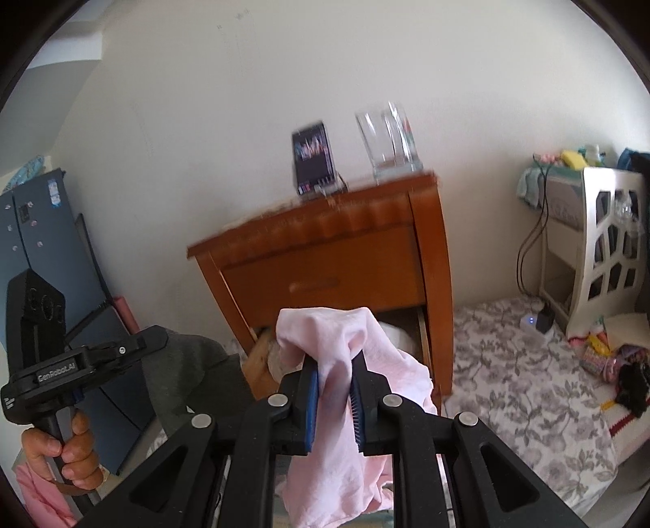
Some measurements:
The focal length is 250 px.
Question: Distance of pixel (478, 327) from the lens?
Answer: The camera is 64.8cm from pixel (478, 327).

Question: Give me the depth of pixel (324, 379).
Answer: Estimated at 9.7cm.

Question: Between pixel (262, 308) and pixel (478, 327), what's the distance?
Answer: I'd say 60.9cm.

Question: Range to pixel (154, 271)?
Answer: Estimated at 103.1cm.

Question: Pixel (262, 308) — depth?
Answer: About 49.4cm.

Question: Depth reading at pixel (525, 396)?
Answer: The depth is 39.2cm.

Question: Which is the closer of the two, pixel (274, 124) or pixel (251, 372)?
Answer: Pixel (251, 372) is nearer.

